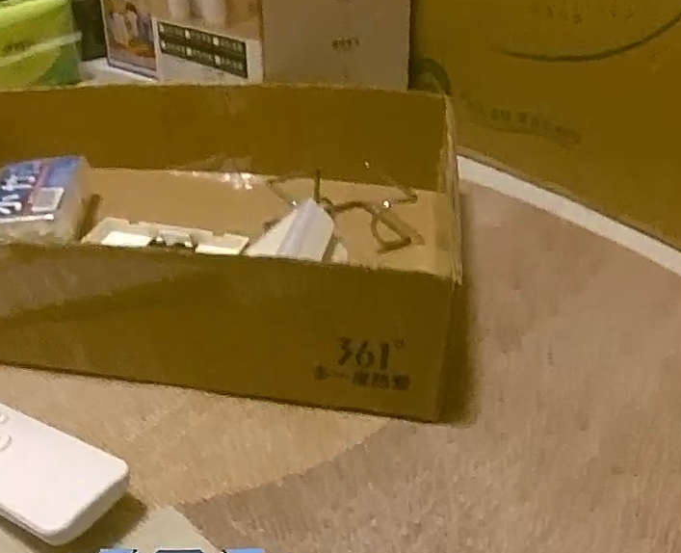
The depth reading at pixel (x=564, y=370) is 313 mm.
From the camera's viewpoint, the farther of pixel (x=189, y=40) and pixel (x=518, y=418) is pixel (x=189, y=40).
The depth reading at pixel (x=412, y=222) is 416 mm.
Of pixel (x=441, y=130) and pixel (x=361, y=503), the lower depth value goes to pixel (x=361, y=503).
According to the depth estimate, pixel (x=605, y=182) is 442 mm from the camera.
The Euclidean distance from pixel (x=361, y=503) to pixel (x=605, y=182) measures 294 mm.
